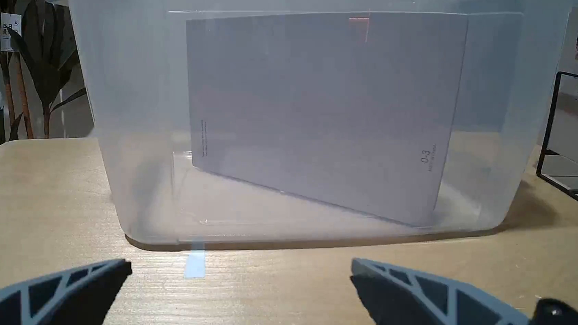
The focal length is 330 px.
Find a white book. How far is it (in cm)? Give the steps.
Position in the image: (329, 107)
Edge pixels: (320, 200), (327, 13)
Apparent span = √((327 − 320)² + (200 − 13)²) = 187 px
True span ≈ 12.5 cm
Depth = focal length × true span / apparent span = 330 × 12.5 / 187 = 22.1 cm
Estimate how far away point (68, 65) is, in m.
1.151
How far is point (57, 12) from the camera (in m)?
1.084
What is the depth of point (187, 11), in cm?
17.9
